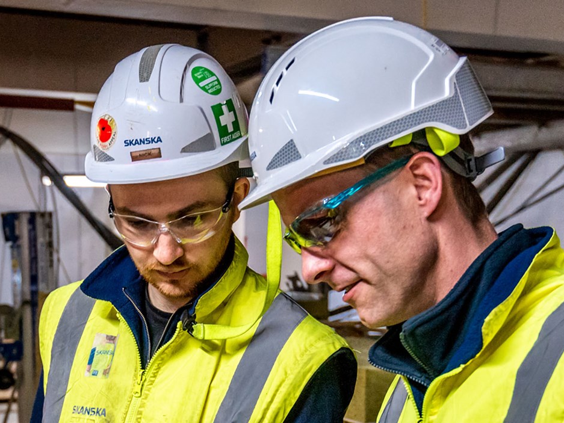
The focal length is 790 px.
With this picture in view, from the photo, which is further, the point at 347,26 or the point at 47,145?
the point at 47,145

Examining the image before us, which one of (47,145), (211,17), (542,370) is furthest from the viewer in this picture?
(47,145)

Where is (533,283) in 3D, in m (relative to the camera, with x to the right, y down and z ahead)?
(0.36, 0.10, 1.13)

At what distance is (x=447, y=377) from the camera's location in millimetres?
1116

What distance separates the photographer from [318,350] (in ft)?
5.35

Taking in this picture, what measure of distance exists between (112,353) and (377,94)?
3.08 ft

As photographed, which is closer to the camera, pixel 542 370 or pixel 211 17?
pixel 542 370

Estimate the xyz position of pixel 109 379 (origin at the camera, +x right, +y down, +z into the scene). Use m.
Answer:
(-0.38, 0.38, 1.76)

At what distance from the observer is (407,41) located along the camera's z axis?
1264 millimetres

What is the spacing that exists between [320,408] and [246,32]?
406cm

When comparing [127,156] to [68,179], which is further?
[68,179]

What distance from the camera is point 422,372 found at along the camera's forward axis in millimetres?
1205

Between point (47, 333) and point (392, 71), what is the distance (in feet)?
3.88

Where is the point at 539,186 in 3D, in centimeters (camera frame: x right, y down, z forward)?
(231, -22, 708)

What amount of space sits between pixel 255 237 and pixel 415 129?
4902mm

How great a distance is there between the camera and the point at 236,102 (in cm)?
188

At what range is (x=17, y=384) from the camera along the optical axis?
14.8 ft

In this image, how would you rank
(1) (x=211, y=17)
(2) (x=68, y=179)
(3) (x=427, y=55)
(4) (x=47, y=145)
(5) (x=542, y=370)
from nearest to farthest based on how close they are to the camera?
(5) (x=542, y=370), (3) (x=427, y=55), (1) (x=211, y=17), (2) (x=68, y=179), (4) (x=47, y=145)

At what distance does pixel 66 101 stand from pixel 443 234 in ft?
18.8

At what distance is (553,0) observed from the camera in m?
4.25

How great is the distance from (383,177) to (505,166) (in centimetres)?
589

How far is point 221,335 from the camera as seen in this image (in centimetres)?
167

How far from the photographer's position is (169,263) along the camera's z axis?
1.74 metres
